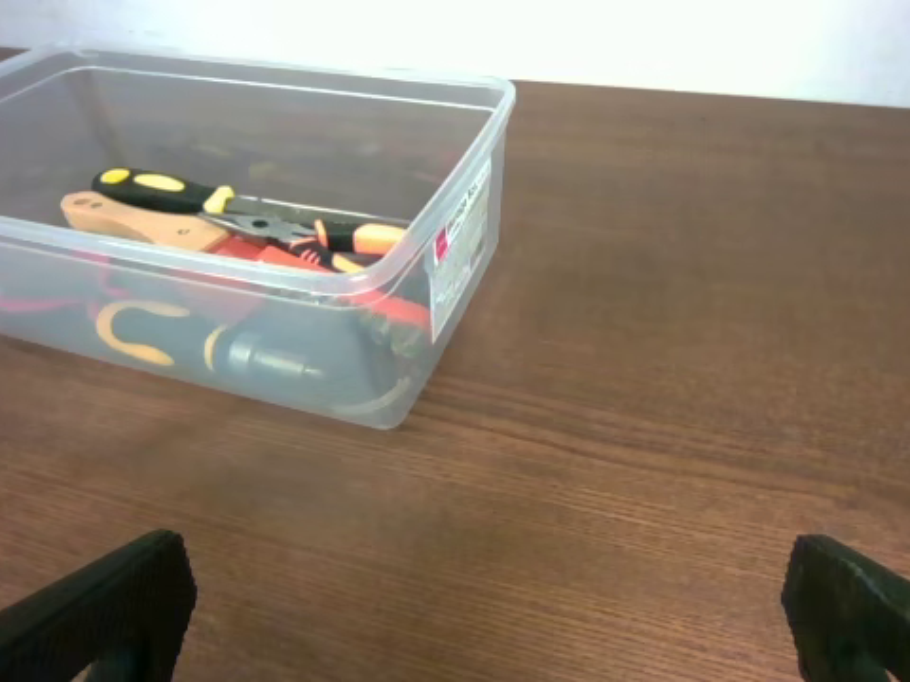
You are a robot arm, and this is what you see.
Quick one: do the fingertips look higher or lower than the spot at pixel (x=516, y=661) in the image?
higher
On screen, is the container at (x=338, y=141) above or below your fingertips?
above
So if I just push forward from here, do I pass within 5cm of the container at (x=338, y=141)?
no
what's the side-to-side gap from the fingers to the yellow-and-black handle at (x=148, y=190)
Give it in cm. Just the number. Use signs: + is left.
+22.8
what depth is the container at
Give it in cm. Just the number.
38.4
